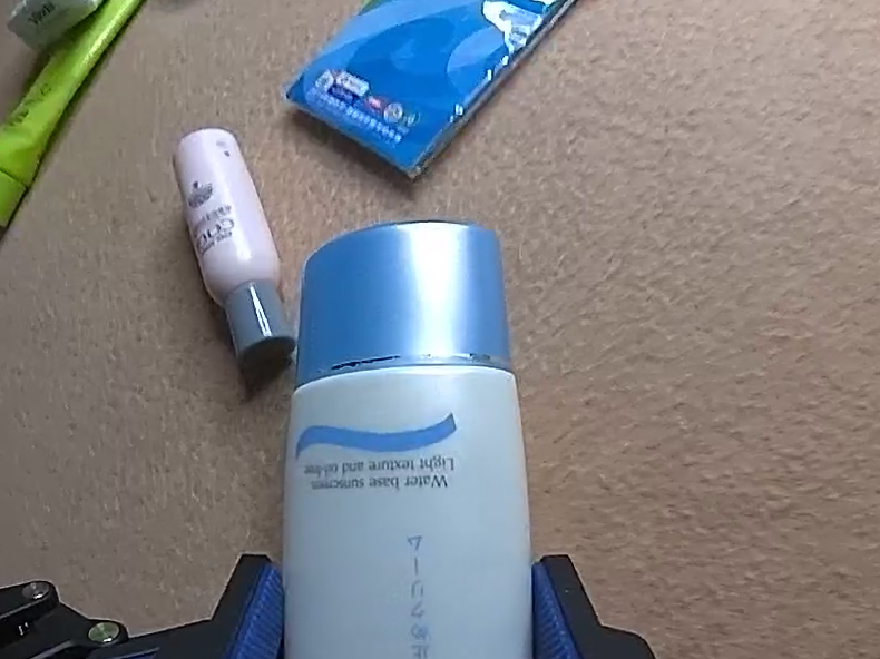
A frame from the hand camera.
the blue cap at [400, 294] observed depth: 12.0 cm
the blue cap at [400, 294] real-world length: 3.9 cm
